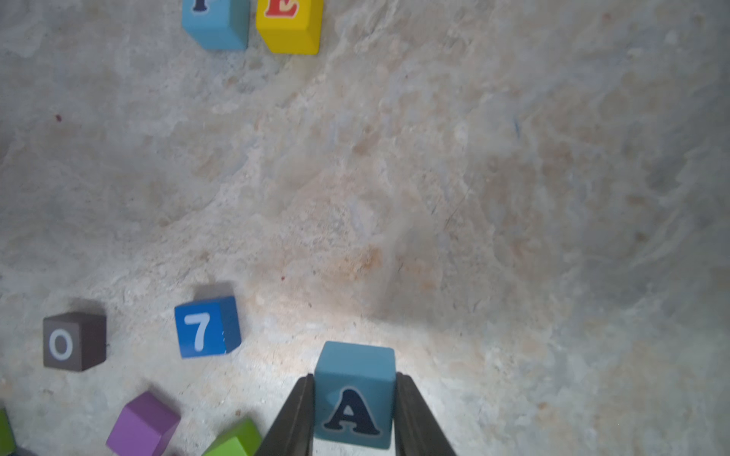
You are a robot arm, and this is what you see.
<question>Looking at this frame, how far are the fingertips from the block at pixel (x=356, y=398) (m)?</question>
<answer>0.012 meters</answer>
